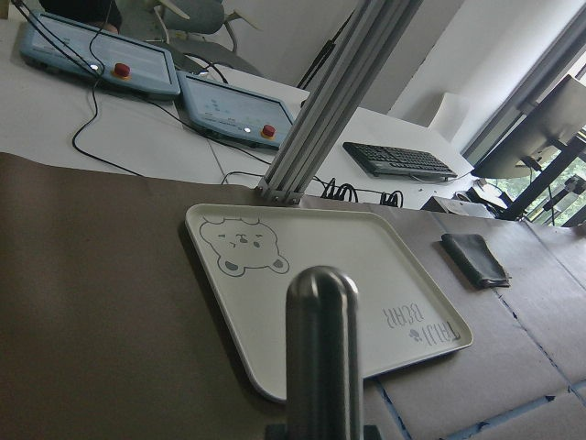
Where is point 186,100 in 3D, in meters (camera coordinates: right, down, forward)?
(-0.231, -0.263, 0.918)

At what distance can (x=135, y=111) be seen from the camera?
0.835 m

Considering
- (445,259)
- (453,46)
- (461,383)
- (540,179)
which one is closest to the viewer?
(461,383)

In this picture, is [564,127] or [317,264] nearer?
[317,264]

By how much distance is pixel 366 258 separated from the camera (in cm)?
64.9

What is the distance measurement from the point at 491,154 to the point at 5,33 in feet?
3.666

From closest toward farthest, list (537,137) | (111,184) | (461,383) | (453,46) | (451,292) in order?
(111,184)
(461,383)
(451,292)
(537,137)
(453,46)

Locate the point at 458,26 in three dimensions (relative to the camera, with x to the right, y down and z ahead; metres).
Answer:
(0.850, -1.013, 2.194)

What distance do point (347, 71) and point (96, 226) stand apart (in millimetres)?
341

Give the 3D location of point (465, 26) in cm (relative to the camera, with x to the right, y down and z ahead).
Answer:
(89.7, -102.3, 221.6)

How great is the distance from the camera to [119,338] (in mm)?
370

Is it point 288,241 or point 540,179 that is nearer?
point 288,241

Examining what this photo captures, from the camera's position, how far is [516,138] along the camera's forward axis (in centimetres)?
107.7

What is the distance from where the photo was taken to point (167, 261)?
45.8cm

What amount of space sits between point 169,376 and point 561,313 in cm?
80.0

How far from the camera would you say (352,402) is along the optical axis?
0.104 metres

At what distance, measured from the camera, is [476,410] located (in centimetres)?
52.3

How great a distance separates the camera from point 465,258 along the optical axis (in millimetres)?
778

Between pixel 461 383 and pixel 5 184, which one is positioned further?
pixel 461 383

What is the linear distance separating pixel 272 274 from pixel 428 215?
47.6cm

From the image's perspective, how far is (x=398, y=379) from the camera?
0.497m

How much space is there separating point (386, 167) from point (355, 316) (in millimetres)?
1102

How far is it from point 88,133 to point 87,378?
0.502 m
